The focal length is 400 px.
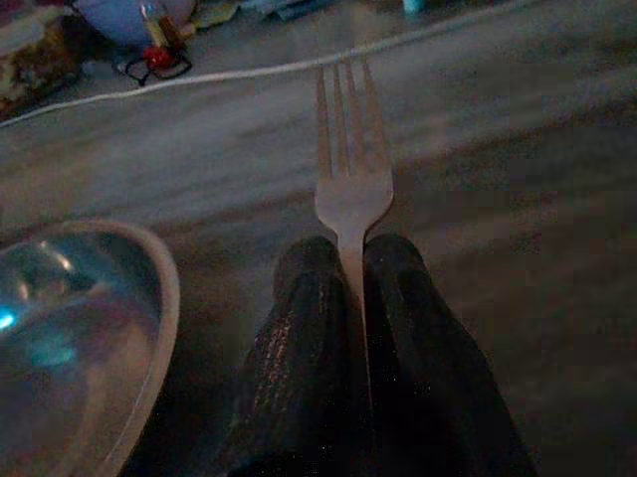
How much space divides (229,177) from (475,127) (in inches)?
4.48

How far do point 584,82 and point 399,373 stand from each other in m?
0.17

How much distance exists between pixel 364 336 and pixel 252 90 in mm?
227

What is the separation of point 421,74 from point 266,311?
16.3cm

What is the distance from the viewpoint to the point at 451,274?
117mm

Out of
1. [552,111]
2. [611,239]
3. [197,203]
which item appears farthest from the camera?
[197,203]

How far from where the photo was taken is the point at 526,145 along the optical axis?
0.15 m

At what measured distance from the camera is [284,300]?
73mm

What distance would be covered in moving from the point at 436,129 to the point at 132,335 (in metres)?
0.14

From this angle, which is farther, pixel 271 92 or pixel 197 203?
pixel 271 92

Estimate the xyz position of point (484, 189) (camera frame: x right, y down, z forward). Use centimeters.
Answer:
(5.7, -1.5, 14.0)

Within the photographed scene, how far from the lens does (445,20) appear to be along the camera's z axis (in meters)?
0.26

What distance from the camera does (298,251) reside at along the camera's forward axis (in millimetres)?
96

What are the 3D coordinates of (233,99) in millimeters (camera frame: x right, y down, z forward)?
(-58, -89, 270)

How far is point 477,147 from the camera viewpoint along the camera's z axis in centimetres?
15.8

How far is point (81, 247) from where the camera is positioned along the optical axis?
149 millimetres

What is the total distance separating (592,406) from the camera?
84 mm

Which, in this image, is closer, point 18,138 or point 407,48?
point 407,48

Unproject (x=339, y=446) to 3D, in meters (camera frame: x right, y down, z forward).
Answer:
(0.003, 0.031, 0.058)

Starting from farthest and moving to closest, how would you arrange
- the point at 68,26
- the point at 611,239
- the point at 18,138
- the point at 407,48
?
the point at 68,26
the point at 18,138
the point at 407,48
the point at 611,239

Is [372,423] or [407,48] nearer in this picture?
[372,423]

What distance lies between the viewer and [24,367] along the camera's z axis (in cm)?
14.2
